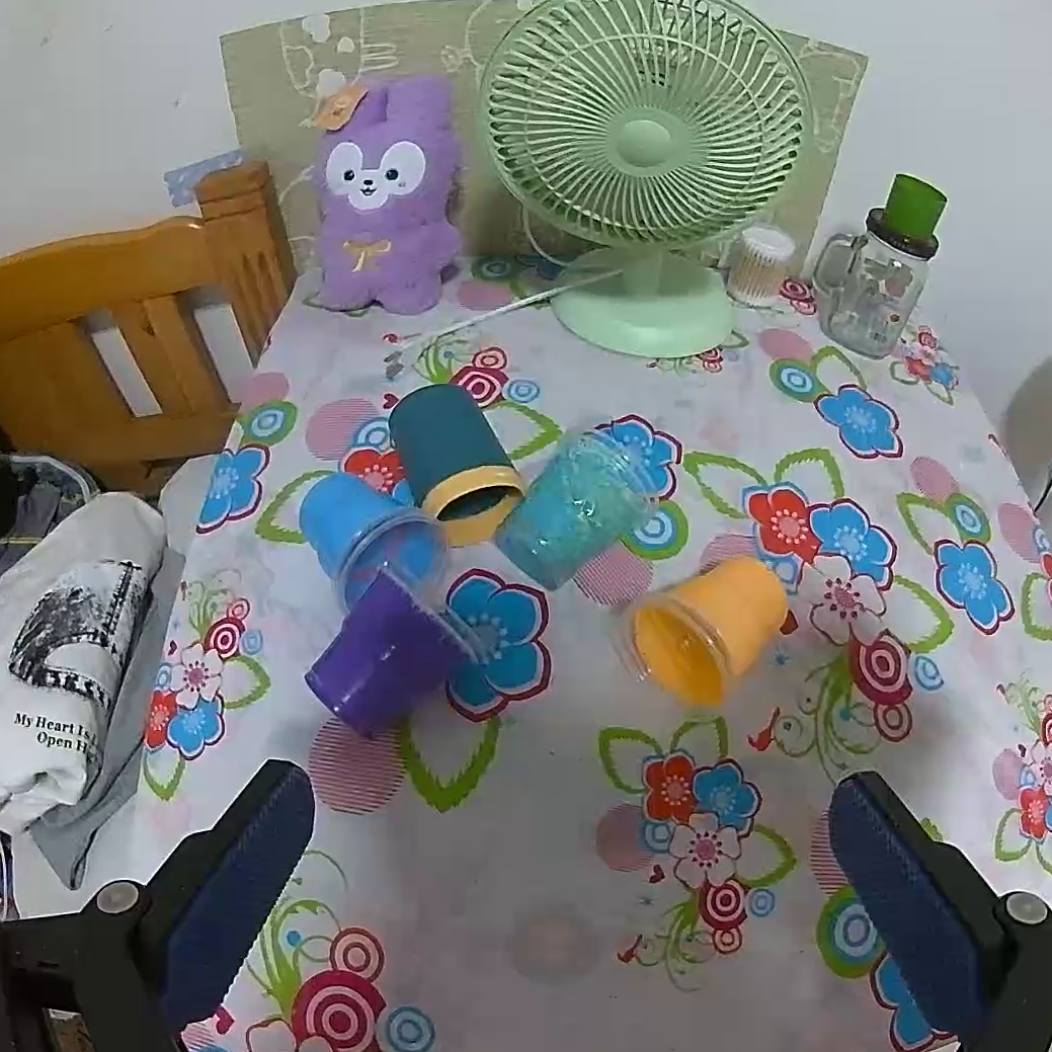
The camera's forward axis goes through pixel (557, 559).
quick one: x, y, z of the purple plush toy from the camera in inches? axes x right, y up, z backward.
(-6.1, 13.9, -16.8)
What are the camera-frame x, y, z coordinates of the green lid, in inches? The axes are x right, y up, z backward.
(12.0, 13.0, -16.3)
